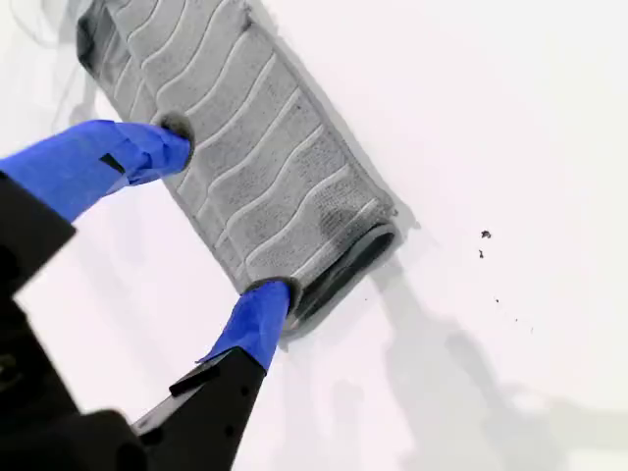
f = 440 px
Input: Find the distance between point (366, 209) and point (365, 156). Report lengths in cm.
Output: 3.0 centimeters
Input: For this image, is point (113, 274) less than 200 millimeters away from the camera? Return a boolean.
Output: False
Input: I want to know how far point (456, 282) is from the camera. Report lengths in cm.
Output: 19.9 centimeters
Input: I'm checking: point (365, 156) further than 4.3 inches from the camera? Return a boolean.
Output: True
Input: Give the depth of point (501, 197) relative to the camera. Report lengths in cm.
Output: 18.6 centimeters
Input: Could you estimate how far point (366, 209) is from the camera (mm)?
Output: 206 millimeters
